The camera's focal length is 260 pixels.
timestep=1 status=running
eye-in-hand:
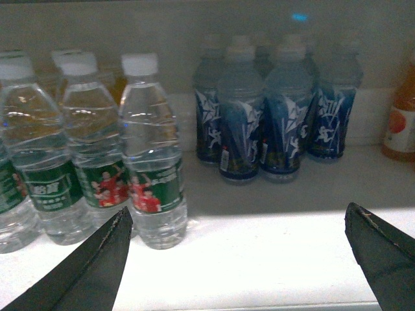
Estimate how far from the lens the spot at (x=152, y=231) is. 30.9 centimeters.
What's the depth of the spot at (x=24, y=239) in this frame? 32.4 centimeters.
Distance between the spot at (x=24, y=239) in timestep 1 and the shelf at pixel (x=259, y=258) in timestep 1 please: 29.0 centimeters.
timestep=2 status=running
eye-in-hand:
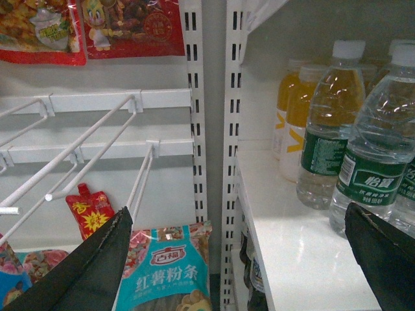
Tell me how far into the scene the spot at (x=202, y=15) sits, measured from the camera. 43.5 centimeters.
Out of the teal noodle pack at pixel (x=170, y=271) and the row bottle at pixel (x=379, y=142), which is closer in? The row bottle.
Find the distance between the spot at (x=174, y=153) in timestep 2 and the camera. 51.1 centimeters.
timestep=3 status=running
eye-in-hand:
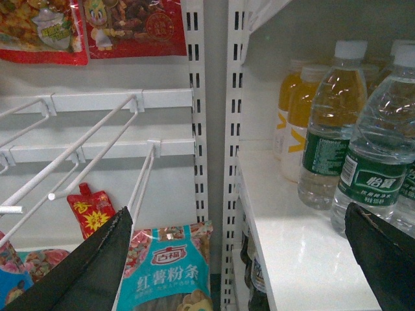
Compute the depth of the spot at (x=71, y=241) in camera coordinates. 62.8 centimeters.
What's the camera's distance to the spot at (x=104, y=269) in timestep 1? 7.8 centimeters.
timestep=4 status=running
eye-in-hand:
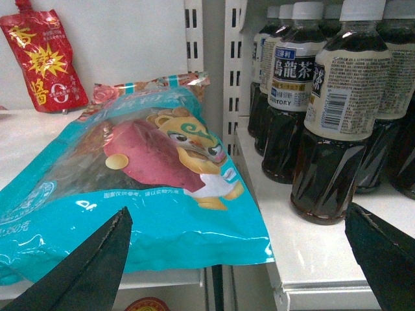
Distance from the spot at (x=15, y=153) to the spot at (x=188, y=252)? 29.4 centimeters.
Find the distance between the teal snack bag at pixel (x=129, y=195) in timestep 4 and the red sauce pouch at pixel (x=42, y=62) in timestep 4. 37.4 centimeters.
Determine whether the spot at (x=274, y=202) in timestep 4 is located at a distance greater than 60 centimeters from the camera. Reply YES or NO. NO.
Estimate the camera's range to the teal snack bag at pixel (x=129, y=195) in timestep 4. 19.4 centimeters.
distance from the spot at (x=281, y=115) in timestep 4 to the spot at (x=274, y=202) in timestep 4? 10.7 centimeters.
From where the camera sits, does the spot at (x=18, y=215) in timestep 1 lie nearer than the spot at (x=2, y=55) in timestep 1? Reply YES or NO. NO.
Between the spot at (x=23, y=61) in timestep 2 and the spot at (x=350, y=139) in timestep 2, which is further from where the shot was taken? The spot at (x=23, y=61) in timestep 2.
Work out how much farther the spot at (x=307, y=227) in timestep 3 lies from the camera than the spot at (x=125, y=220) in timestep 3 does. 26.2 centimeters.
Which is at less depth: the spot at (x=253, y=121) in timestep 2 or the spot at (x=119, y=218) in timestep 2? The spot at (x=119, y=218) in timestep 2.
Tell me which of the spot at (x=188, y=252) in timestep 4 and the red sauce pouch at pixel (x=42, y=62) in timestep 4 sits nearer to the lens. The spot at (x=188, y=252) in timestep 4.
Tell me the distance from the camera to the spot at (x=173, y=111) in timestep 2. 49.6 centimeters.
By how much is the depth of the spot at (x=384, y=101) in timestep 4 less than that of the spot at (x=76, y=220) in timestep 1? 4.6 centimeters.
